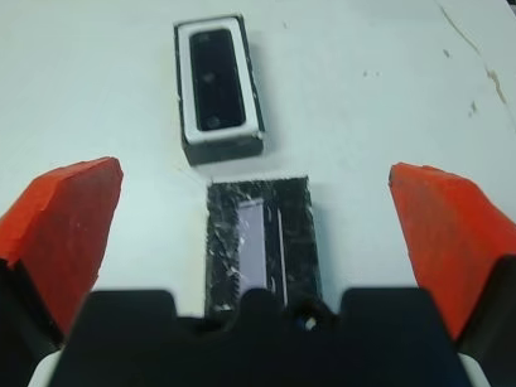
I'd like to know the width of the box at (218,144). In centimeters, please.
Approximately 5.0 centimeters.

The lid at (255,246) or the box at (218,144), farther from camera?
The box.

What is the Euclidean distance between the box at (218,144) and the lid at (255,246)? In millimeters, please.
Approximately 80 millimeters.

